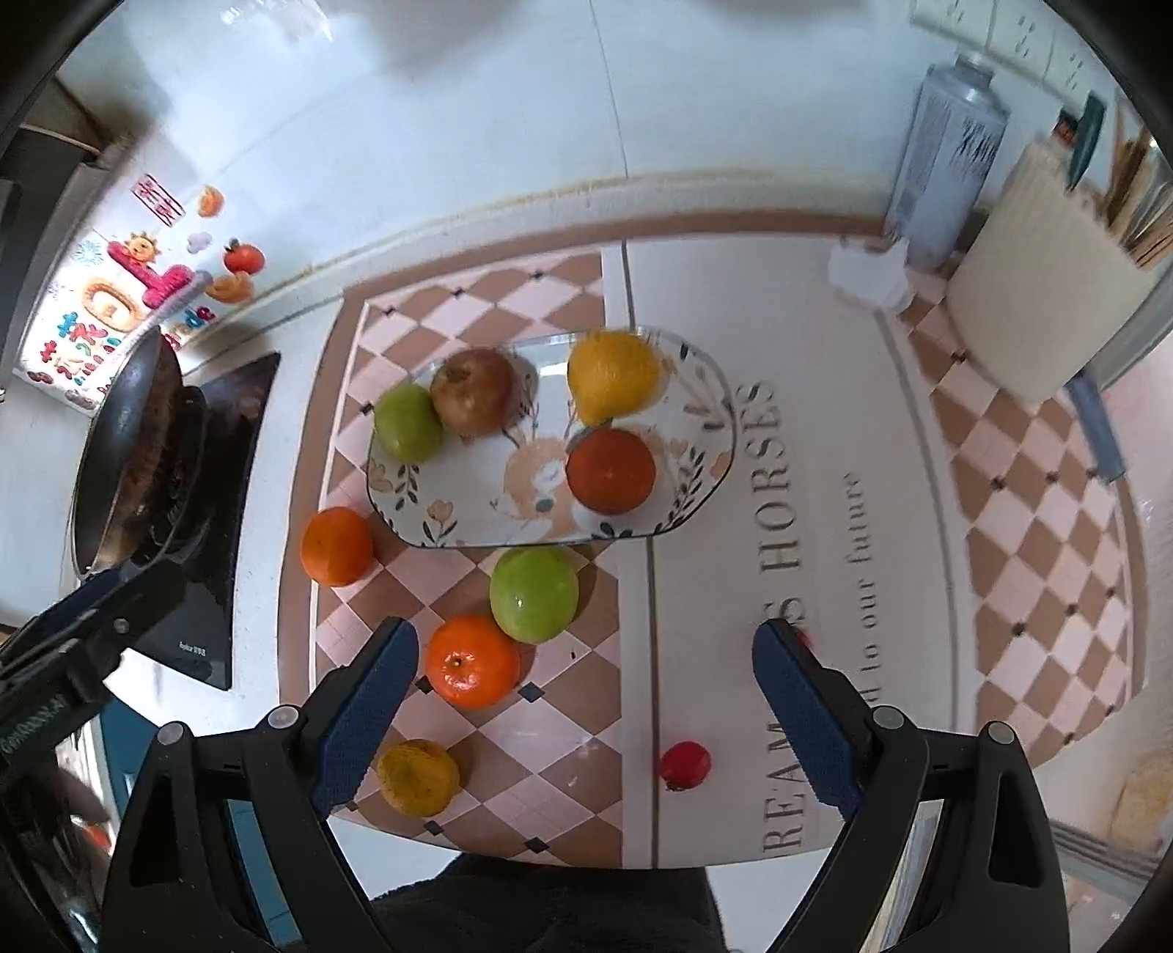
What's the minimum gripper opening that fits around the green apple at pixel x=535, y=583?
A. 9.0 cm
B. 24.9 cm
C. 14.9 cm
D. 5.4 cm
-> D.
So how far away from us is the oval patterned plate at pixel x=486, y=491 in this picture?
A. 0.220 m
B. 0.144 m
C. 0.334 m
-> C.
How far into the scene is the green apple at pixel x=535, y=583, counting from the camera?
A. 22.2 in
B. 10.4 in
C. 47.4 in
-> B.
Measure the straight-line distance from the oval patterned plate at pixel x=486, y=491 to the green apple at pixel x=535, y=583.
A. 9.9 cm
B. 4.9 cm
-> A.
